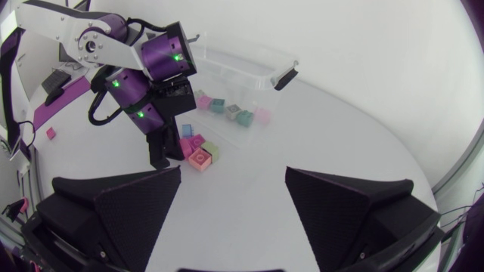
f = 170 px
Q1. What's the pink brick at (200, 158)'s width?
A1. 37 mm

Q2. What distance separates the pink brick at (200, 158) from the camera?
A2. 318 mm

